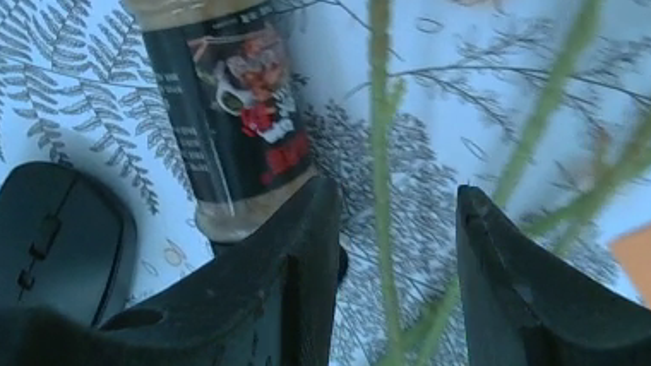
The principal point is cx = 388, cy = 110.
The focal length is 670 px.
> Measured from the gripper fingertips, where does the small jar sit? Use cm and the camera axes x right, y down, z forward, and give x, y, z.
(-4.9, -4.4, 2.1)
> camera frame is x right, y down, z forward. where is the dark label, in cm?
(-4.4, -1.1, 17.6)
